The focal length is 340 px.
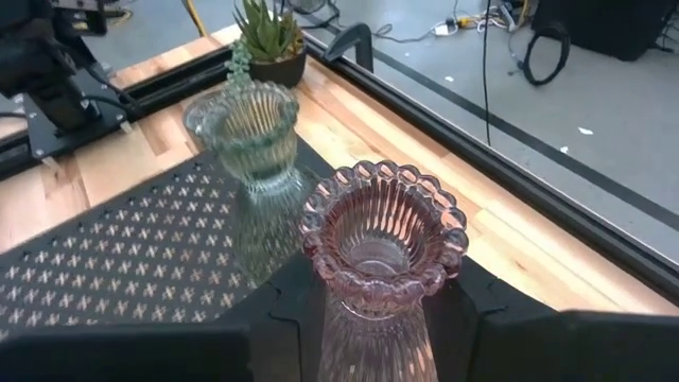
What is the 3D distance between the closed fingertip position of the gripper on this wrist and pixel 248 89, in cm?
7.7

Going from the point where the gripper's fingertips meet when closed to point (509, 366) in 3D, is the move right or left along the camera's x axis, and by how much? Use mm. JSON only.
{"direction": "right", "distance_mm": 16}

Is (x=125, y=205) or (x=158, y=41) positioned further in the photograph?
(x=158, y=41)

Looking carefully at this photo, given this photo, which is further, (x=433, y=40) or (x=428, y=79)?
(x=433, y=40)

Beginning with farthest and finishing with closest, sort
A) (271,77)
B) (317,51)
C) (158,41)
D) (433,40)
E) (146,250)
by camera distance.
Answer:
1. (158,41)
2. (433,40)
3. (317,51)
4. (271,77)
5. (146,250)

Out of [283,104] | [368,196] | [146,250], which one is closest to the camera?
[368,196]

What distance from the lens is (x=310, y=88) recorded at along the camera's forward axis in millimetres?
529

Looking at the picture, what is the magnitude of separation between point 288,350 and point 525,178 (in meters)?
0.375

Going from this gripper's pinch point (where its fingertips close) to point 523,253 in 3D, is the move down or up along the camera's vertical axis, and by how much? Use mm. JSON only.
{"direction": "down", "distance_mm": 39}

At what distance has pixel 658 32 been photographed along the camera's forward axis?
175.7 cm

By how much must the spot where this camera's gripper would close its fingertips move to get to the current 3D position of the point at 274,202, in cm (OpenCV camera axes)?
(-3.7, -1.5, 3.7)

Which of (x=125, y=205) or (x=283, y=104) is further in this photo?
(x=125, y=205)

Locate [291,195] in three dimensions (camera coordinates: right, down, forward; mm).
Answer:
(-20, 1, 148)

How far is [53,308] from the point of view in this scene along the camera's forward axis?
0.185 m

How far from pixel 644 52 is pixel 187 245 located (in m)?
2.545

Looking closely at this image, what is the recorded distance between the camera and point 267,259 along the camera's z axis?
16.5cm

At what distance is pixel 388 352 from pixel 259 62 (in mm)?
449

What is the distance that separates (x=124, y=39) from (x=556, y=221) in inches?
126.47

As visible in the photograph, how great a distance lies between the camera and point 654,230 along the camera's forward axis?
1236 mm

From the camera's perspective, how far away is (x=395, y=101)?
46.9cm

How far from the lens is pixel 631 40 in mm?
1810

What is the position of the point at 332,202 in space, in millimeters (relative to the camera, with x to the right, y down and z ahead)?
(-1, 2, 92)

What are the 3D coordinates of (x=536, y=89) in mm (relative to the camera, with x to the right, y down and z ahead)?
(1048, -543, 1790)

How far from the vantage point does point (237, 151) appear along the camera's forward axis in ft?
0.386

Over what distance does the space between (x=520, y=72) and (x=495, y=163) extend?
1847mm

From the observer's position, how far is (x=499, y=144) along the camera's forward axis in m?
1.573

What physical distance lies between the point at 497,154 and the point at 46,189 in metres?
0.566
